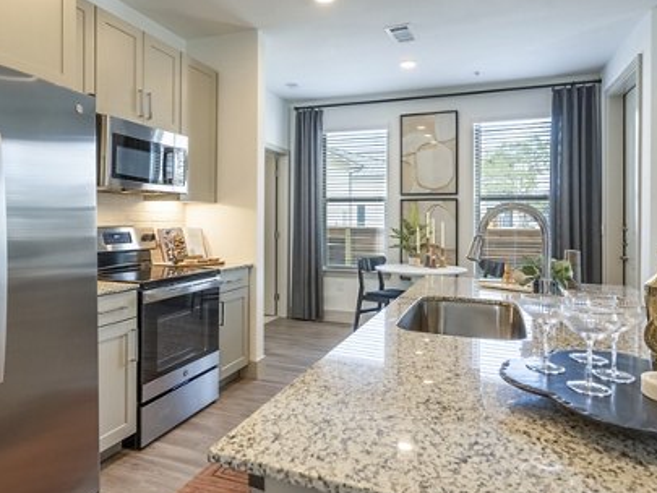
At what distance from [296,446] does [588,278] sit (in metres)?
4.95

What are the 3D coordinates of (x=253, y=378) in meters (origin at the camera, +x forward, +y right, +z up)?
(3.82, -0.59, -1.04)

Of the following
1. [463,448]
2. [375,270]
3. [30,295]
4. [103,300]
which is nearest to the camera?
[463,448]

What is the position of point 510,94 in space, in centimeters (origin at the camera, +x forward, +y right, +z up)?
(534, 193, 162)

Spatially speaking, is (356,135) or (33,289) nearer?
(33,289)

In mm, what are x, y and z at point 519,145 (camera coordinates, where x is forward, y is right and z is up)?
(5360, 2032, 1084)

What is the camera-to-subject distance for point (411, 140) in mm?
5682

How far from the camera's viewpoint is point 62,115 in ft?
5.94

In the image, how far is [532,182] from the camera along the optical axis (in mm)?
5332

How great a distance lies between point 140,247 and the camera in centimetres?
338

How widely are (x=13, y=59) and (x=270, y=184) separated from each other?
430 cm

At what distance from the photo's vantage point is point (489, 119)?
5.41 metres

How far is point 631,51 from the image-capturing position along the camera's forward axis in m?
3.96

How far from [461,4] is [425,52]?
0.97 meters

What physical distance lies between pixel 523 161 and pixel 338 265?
2389 mm

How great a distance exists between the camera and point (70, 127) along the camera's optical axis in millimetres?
1847

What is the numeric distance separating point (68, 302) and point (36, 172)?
0.50 metres

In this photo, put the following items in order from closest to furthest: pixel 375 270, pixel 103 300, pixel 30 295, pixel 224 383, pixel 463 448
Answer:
pixel 463 448 < pixel 30 295 < pixel 103 300 < pixel 224 383 < pixel 375 270

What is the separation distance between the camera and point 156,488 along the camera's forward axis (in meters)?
2.22

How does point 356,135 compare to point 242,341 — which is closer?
point 242,341

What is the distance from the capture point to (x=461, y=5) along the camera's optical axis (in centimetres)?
341

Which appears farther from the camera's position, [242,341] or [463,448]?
[242,341]

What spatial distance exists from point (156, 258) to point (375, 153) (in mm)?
3226
